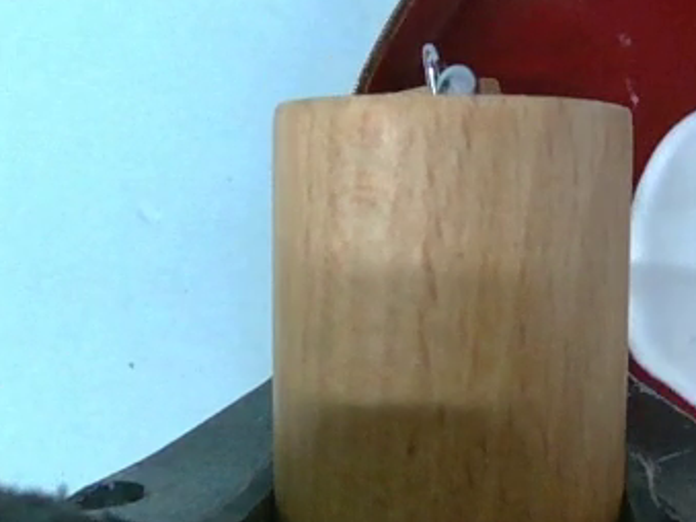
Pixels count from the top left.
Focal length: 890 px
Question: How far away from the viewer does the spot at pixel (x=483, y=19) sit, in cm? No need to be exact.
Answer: 23 centimeters

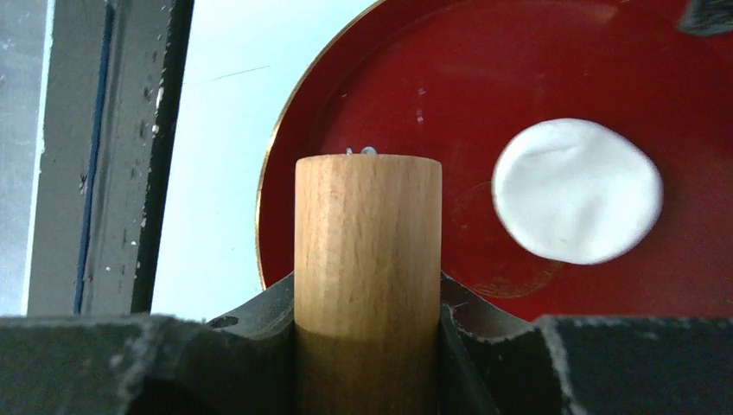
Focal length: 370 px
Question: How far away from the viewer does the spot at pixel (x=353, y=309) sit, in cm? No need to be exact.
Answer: 8 centimeters

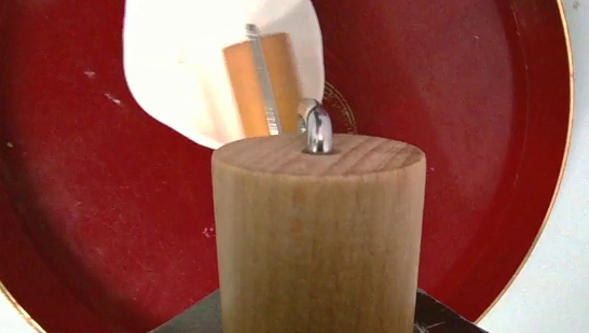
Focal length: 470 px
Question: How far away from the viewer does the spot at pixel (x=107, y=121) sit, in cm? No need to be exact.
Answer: 23 centimeters

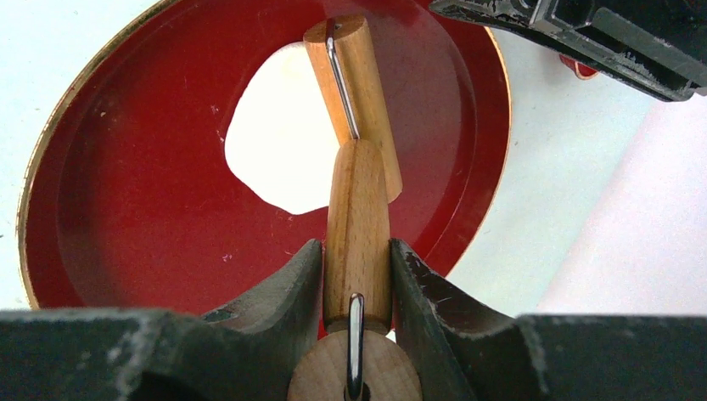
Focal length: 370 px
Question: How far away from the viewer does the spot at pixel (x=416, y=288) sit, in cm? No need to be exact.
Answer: 9 centimeters

